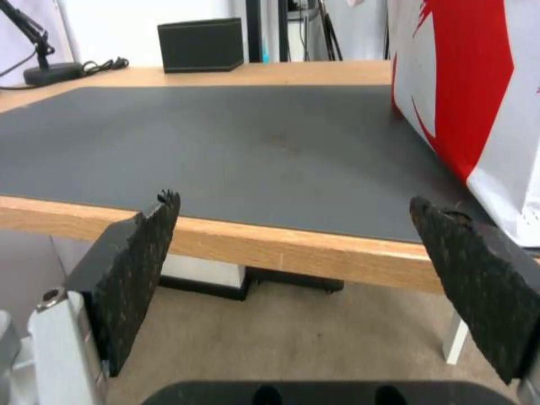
Which one is closer to the lens, point (112, 251) or the black rectangular box @ (201, 45), in this image?
A: point (112, 251)
B: the black rectangular box @ (201, 45)
-> A: point (112, 251)
Which one is closer to the lens, point (175, 288) or point (379, 248), in this image?
A: point (175, 288)
B: point (379, 248)
-> B: point (379, 248)
Which one is closer to the lens, point (419, 308) or point (138, 313), in this image?
A: point (419, 308)
B: point (138, 313)
-> B: point (138, 313)
Give me the range from the camera to point (145, 348).
A: 1104 millimeters
B: 1615 millimeters
-> A: 1104 millimeters
What distance separates point (61, 270) from the camera?
A: 2011 millimeters
B: 1158 millimeters
-> B: 1158 millimeters
Work out how far point (379, 248) is from the black rectangular box @ (201, 45).
A: 403 millimeters
B: 672 millimeters
-> B: 672 millimeters
